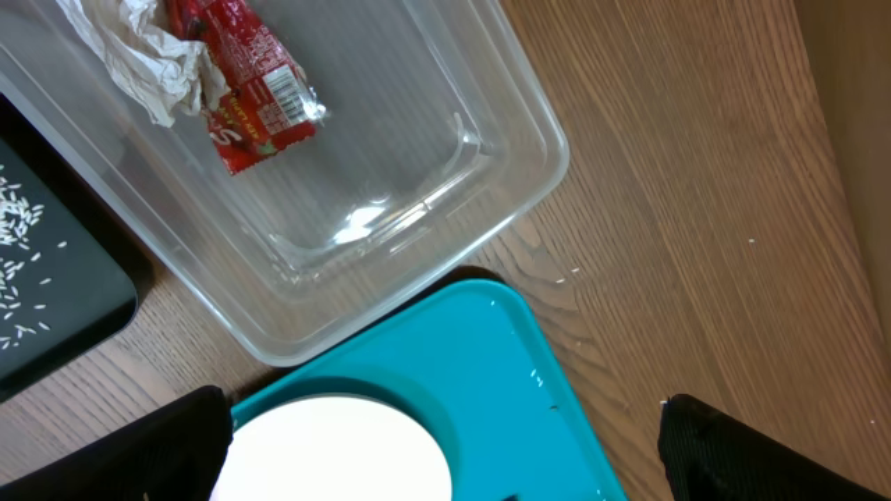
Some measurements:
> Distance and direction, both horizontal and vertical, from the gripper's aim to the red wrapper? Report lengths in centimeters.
10.5 centimeters to the left, 2.8 centimeters up
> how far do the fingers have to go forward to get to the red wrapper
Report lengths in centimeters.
about 19.8 centimeters
